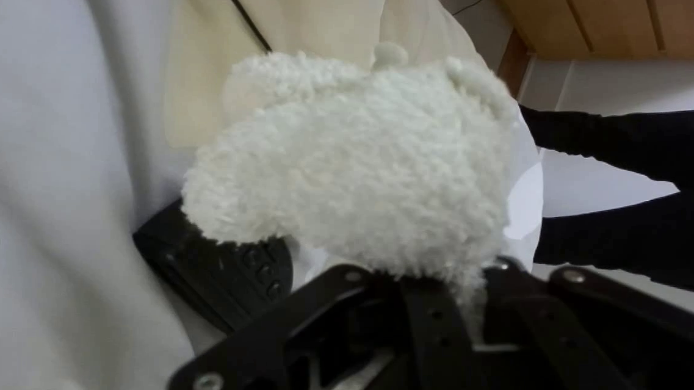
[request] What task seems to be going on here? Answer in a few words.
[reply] Picking up a soft toy
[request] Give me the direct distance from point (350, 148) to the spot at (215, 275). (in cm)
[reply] 15
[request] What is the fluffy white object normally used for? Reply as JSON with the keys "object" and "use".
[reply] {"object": "plush toy", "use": "playing and cuddling"}
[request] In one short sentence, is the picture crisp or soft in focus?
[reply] The picture is rather soft and slightly blurry.
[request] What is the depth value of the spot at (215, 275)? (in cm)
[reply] 24
